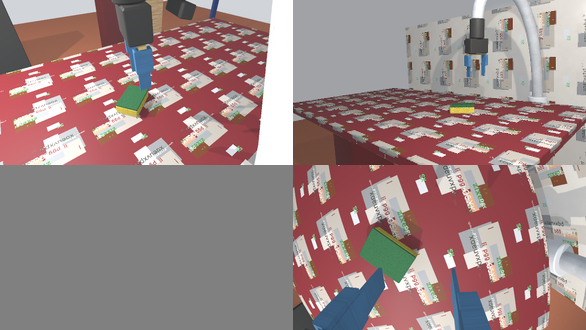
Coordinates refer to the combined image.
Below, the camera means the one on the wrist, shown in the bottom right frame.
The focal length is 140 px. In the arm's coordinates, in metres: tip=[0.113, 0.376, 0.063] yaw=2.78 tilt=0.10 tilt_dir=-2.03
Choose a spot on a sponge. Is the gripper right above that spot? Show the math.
Sponge: at (388, 254)
Where the gripper would land: (427, 249)
Offset right in the picture ≈ -0.070 m
Offset up in the picture ≈ -0.001 m
Picture right, in the arm's axes = (cos(yaw), sin(yaw)) = (cos(2.78), sin(2.78)) = (-0.935, 0.354)
Picture up, in the arm's axes = (-sin(yaw), cos(yaw)) = (-0.354, -0.935)
Move = offset right · picture right + offset up · picture up = -0.070 · (-0.935, 0.354) + (-0.001) · (-0.354, -0.935) = (0.066, -0.024) m
Target = tip + move = (0.113, 0.376) + (0.066, -0.024) = (0.179, 0.352) m
Length of the move = √(0.066² + (-0.024)²) = 0.070 m
Lined up (within 0.02 m)? 0.070 ≥ 0.02, so no
